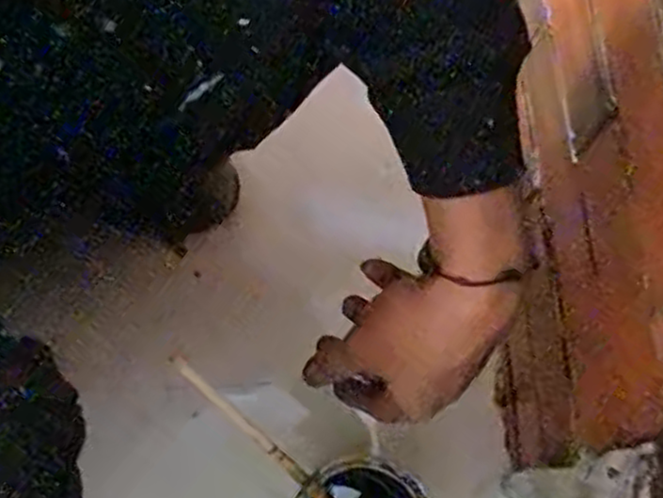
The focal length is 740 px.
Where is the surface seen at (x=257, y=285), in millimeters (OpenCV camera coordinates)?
(-82, 40, 813)

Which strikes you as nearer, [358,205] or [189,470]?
[358,205]

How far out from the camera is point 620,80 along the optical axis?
0.451 metres

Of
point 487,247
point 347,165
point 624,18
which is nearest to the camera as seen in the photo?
point 487,247

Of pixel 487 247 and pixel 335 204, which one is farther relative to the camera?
pixel 335 204

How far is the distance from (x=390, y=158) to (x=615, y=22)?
0.977 feet

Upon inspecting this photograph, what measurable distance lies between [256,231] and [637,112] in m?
0.445

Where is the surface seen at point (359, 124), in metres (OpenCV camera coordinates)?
(0.026, -0.118, 0.710)

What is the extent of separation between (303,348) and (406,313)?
0.468m

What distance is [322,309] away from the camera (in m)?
0.813

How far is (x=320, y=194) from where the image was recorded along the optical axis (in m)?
0.761

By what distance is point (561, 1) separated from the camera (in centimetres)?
51.8

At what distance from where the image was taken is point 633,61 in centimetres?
43.6

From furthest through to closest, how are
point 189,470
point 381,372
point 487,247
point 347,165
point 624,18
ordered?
1. point 189,470
2. point 347,165
3. point 624,18
4. point 381,372
5. point 487,247

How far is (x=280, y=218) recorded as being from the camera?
0.785 metres

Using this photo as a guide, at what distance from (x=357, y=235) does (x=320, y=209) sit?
48 millimetres

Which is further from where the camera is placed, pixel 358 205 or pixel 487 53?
pixel 358 205

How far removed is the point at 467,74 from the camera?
379 millimetres

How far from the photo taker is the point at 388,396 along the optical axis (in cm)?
40.4

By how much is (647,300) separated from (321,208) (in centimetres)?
39.0

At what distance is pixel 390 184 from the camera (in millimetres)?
737

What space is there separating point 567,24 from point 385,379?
28.0 centimetres

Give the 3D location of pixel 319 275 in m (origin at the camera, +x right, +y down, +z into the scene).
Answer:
(-0.013, 0.029, 0.802)
